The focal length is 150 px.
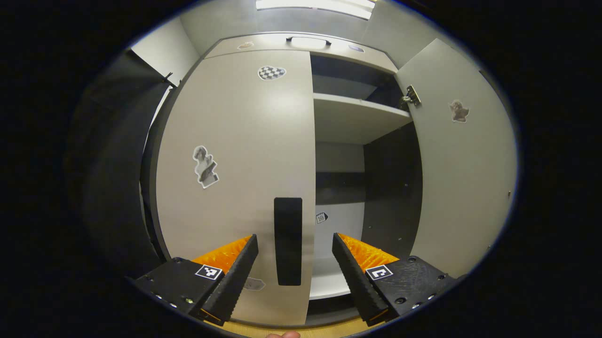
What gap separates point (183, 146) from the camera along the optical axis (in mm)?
160

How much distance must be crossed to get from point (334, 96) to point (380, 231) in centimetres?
40.9

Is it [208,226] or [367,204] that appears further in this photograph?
[367,204]

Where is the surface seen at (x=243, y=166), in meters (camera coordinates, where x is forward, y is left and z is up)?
(0.172, 0.067, 0.006)

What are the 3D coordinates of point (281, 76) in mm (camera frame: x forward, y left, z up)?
(195, 30, 172)

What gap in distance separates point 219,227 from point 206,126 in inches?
6.06

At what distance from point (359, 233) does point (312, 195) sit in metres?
0.407

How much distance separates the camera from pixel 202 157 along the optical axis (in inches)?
6.47

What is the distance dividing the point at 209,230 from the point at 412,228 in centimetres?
37.6

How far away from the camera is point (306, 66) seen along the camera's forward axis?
20.6 centimetres

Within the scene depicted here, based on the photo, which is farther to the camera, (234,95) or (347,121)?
(347,121)

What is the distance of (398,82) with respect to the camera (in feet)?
0.797

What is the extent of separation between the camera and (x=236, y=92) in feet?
0.594

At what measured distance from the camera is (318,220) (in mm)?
452

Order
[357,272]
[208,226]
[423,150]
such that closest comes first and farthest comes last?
[357,272] → [208,226] → [423,150]

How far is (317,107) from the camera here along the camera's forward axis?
0.780 ft

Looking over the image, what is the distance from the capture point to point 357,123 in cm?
30.1

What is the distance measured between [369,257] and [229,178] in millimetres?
172

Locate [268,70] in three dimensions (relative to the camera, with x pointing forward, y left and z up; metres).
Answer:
(0.194, 0.053, 0.190)

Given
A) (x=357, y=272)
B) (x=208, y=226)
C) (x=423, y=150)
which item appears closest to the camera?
(x=357, y=272)

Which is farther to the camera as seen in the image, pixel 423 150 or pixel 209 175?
pixel 423 150

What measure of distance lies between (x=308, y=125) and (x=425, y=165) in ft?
0.780

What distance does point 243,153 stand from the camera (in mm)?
173
